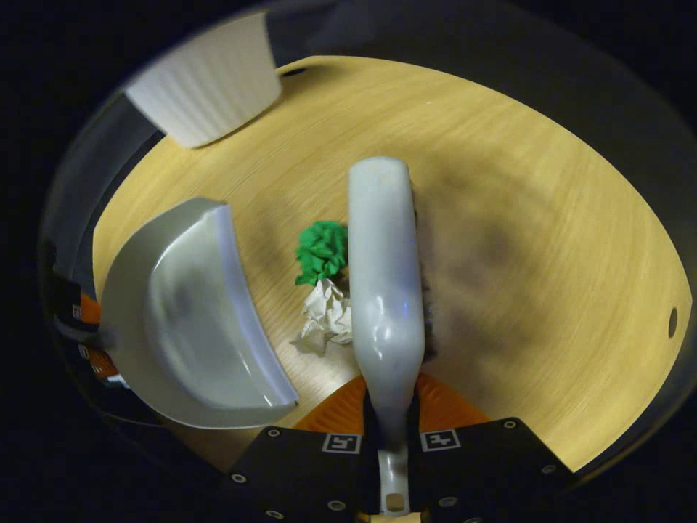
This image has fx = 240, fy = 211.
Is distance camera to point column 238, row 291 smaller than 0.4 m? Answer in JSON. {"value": true}
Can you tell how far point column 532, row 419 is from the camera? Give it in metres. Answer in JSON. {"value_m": 0.099}
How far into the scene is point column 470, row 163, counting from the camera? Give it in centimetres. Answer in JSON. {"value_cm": 17.7}
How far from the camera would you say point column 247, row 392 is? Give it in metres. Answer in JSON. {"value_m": 0.151}
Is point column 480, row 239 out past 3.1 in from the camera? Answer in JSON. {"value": true}
